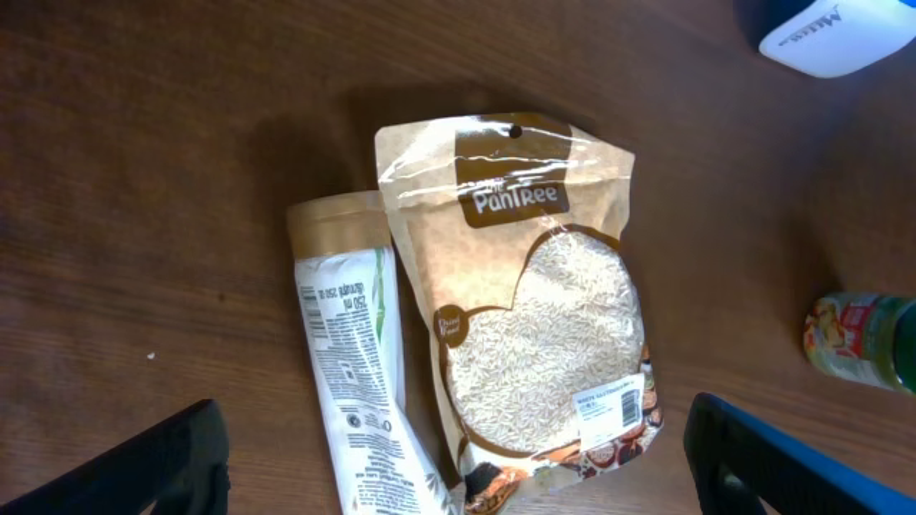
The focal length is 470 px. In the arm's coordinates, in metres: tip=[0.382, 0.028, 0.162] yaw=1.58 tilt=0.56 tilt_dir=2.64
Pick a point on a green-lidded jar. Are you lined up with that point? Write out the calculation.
Green-lidded jar: at (860, 324)
Where the gripper would land: (377, 337)
Error right in the picture ≈ 0.342 m
Error up in the picture ≈ -0.004 m
Picture right, in the arm's axes = (cos(yaw), sin(yaw)) = (cos(1.58), sin(1.58)) = (-0.009, 1.000)
Picture up, in the arm's axes = (-sin(yaw), cos(yaw)) = (-1.000, -0.009)
Move = error right × picture right + error up × picture up = 0.342 × (-0.009, 1.000) + (-0.004) × (-1.000, -0.009) = (0.001, 0.342) m
New position = tip + move = (0.382, 0.028) + (0.001, 0.342) = (0.383, 0.370) m
Distance to move = √(0.001² + 0.342²) = 0.342 m
Lined up (within 0.02 m)? 0.342 ≥ 0.02, so no
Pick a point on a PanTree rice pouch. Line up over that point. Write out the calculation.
PanTree rice pouch: at (504, 186)
Where the gripper would land: (377, 337)
Error right in the picture ≈ 0.078 m
Error up in the picture ≈ 0.080 m
Picture right, in the arm's axes = (cos(yaw), sin(yaw)) = (cos(1.58), sin(1.58)) = (-0.009, 1.000)
Picture up, in the arm's axes = (-sin(yaw), cos(yaw)) = (-1.000, -0.009)
Move = error right × picture right + error up × picture up = 0.078 × (-0.009, 1.000) + 0.080 × (-1.000, -0.009) = (-0.081, 0.077) m
New position = tip + move = (0.382, 0.028) + (-0.081, 0.077) = (0.301, 0.105) m
Distance to move = √((-0.081)² + 0.077²) = 0.112 m
Already lined up (within 0.02 m)? 0.112 ≥ 0.02, so no
